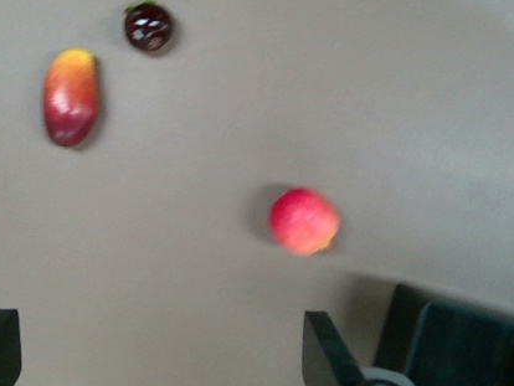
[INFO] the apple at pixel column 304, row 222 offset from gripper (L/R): 5 inches to the right
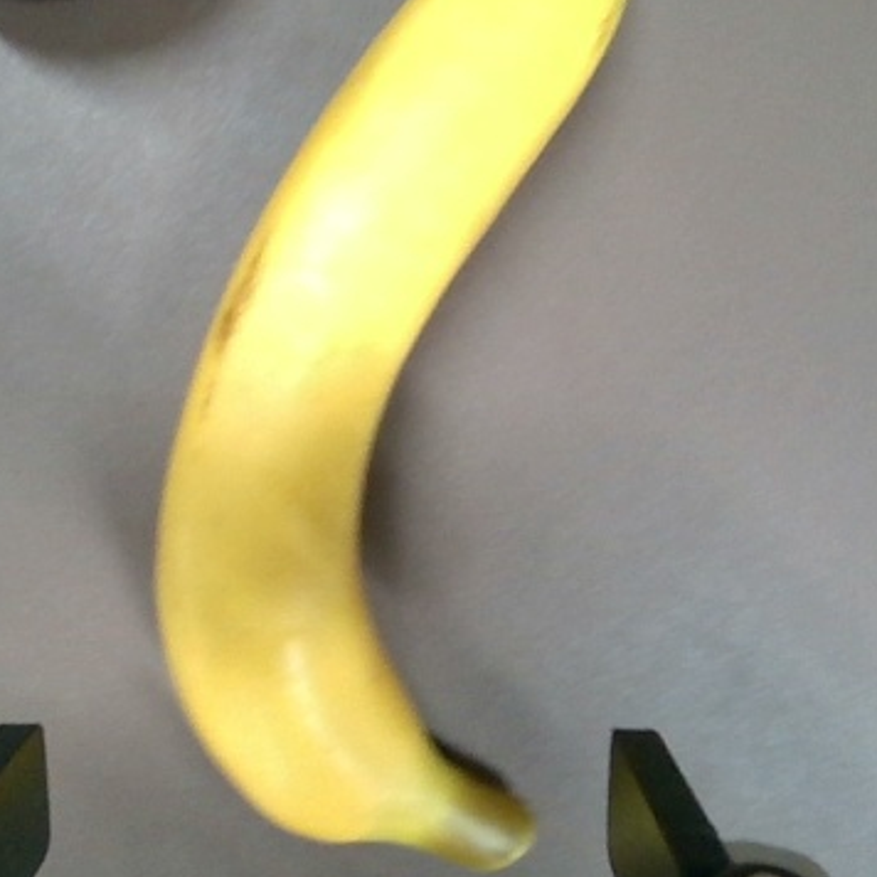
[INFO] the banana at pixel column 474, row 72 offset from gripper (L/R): 1 inch to the right
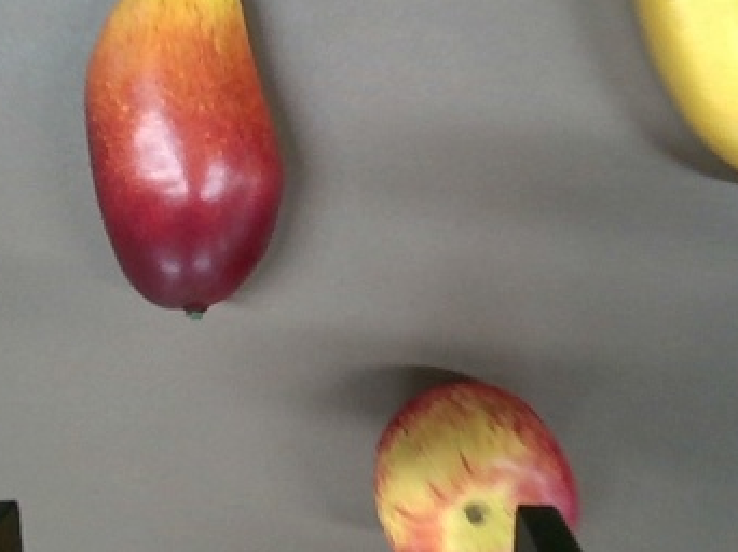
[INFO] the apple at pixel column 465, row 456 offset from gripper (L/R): 2 inches to the right
